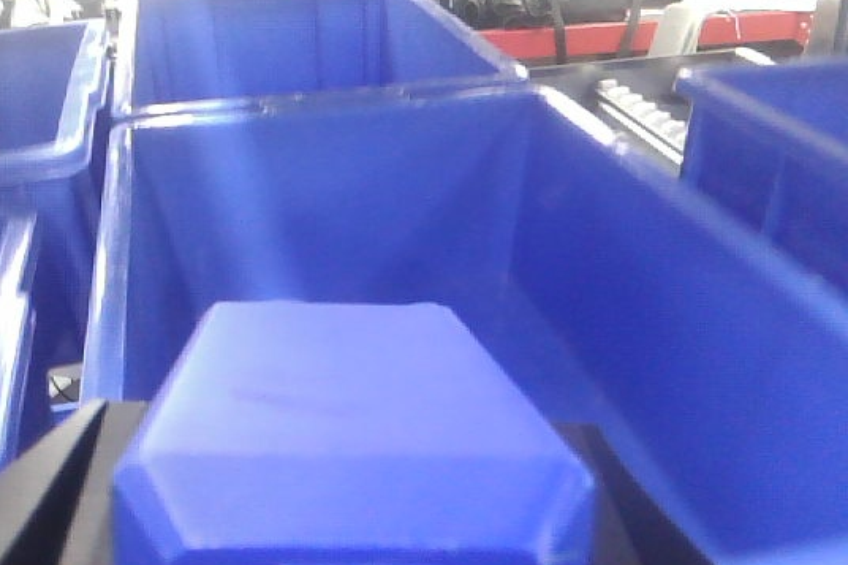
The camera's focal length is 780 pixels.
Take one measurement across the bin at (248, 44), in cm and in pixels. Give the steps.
Real span ≈ 35.4 cm
Opposite edges: (118, 57), (463, 24)
Apparent span = √((463 − 118)² + (57 − 24)²) = 347 px
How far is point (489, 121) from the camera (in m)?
0.65
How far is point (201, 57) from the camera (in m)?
1.05
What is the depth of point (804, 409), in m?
0.38
